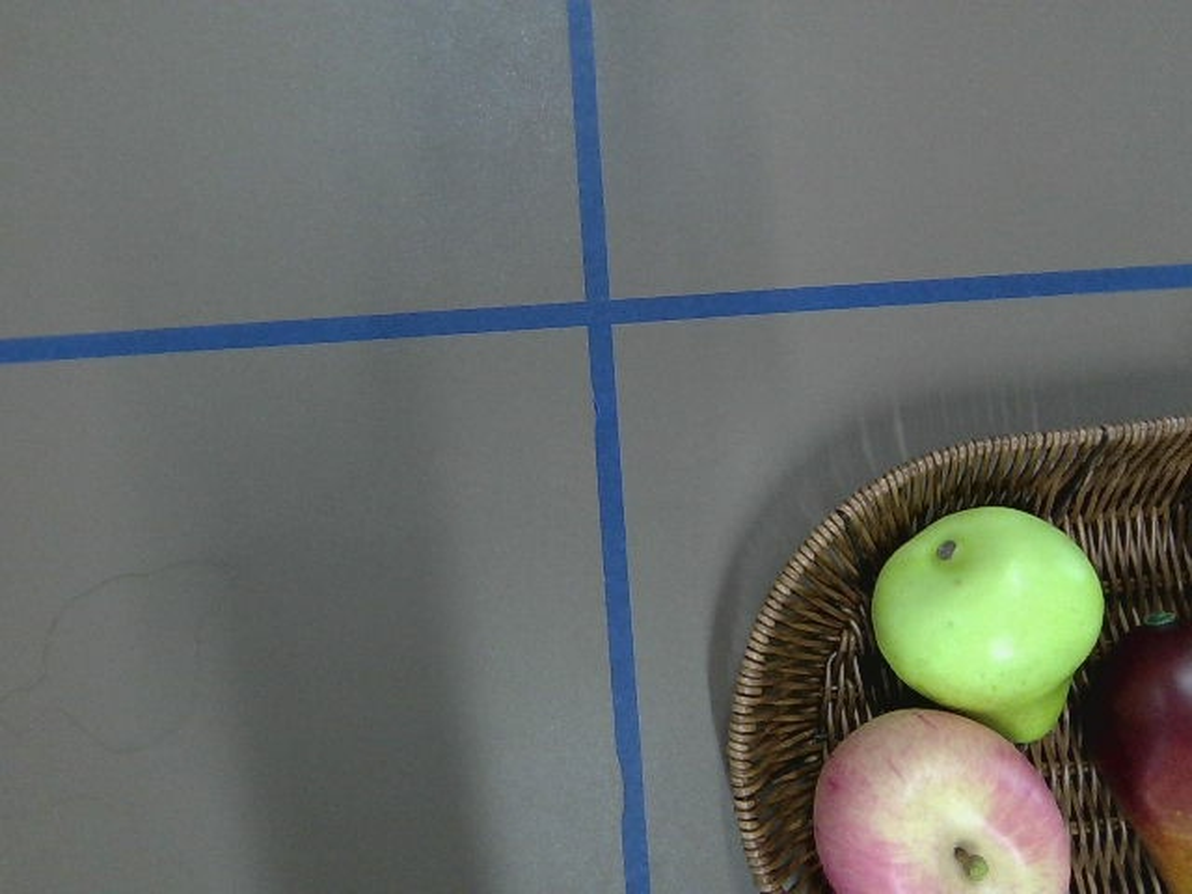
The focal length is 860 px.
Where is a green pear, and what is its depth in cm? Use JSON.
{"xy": [988, 617], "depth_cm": 28.7}
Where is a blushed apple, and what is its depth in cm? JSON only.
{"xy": [941, 811], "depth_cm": 27.4}
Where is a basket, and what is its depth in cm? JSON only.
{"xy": [773, 729], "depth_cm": 32.4}
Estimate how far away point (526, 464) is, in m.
0.35
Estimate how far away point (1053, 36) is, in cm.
36.4
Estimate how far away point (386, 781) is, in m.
0.34
